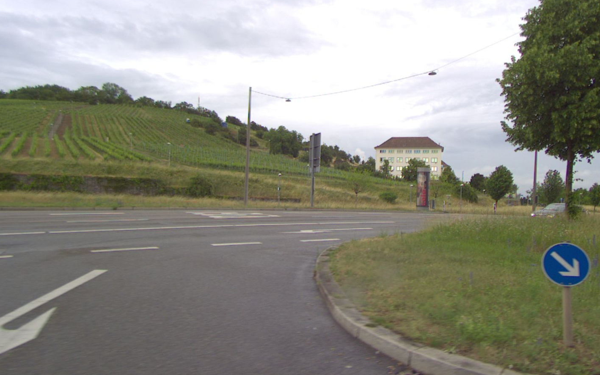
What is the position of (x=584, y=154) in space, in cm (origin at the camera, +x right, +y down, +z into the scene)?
(1124, -124, 1615)

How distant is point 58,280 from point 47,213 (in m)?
12.4

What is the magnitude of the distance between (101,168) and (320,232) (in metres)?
49.0

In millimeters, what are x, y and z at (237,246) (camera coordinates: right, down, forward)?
(-1604, 1469, 10668)

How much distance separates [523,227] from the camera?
12.2 meters

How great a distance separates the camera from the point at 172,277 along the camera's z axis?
22.6 feet

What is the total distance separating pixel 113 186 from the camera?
53584 mm

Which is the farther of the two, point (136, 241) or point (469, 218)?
point (469, 218)

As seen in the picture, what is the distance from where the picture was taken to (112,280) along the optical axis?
6.68 metres

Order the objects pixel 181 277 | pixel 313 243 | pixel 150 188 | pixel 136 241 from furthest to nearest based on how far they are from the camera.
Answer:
1. pixel 150 188
2. pixel 313 243
3. pixel 136 241
4. pixel 181 277

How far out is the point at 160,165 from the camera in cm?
5990

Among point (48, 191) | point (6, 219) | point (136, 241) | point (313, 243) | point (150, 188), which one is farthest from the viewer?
point (150, 188)

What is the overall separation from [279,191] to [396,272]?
53.5m

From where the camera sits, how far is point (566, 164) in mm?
15016

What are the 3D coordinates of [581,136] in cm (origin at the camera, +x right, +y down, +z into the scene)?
(925, -162, 1343)

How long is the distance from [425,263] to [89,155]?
2853 inches

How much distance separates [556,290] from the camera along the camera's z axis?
236 inches

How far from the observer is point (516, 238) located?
1130 centimetres

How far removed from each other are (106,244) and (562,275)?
961 cm

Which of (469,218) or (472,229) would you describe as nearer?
(472,229)

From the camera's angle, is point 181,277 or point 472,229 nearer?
point 181,277

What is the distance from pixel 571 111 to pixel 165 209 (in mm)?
18047

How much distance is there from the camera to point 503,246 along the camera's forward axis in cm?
1049
